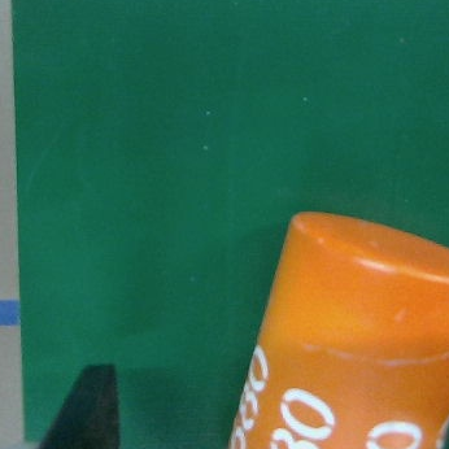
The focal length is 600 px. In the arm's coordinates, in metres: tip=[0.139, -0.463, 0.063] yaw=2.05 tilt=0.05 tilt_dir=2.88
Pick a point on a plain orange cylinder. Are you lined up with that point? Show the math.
Plain orange cylinder: at (376, 308)
Spot straight below the gripper: (296, 375)
Error right in the picture ≈ 0.013 m
Error up in the picture ≈ 0.031 m
Picture right, in the arm's axes = (cos(yaw), sin(yaw)) = (cos(2.05), sin(2.05)) = (-0.461, 0.887)
Picture up, in the arm's axes = (-sin(yaw), cos(yaw)) = (-0.887, -0.461)
Move = error right · picture right + error up · picture up = 0.013 · (-0.461, 0.887) + 0.031 · (-0.887, -0.461) = (-0.033, -0.003) m
New position = tip + move = (0.139, -0.463) + (-0.033, -0.003) = (0.106, -0.466) m
Length of the move = √((-0.033)² + (-0.003)²) = 0.033 m
Lined up (within 0.02 m)? 0.033 ≥ 0.02, so no
